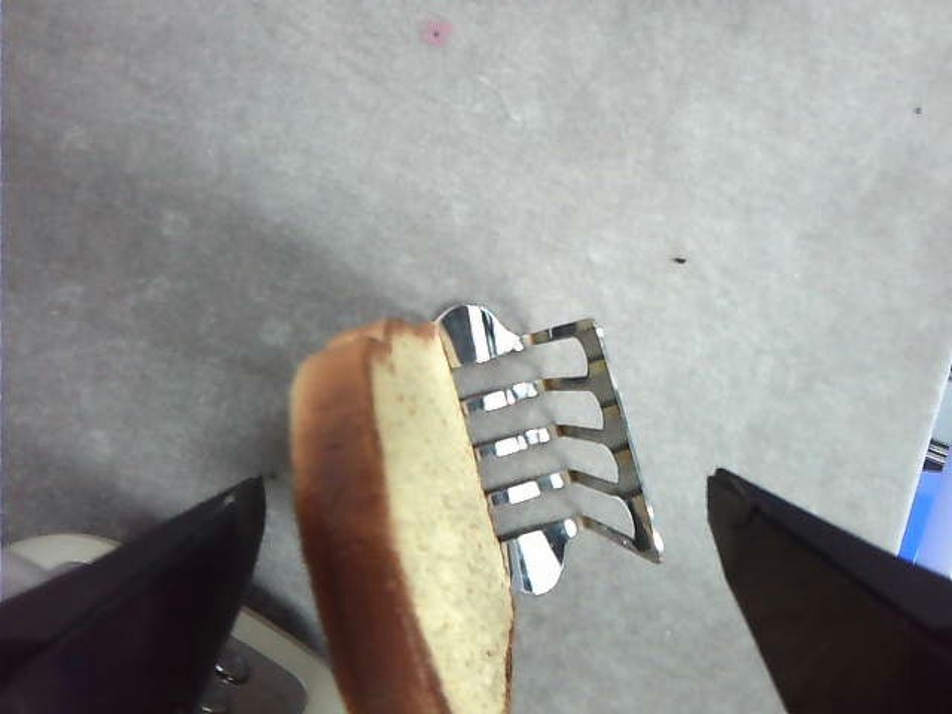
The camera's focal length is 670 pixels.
In gripper coordinates, how is the bread offset from the fingertips (inches)? Use signs: + is right and up and forward. [-0.6, -0.1, -0.5]
In gripper coordinates, how is the button at (x=232, y=668) offset from the fingertips (inches)? Count right and up and forward as positive. [-3.2, -3.9, 2.2]
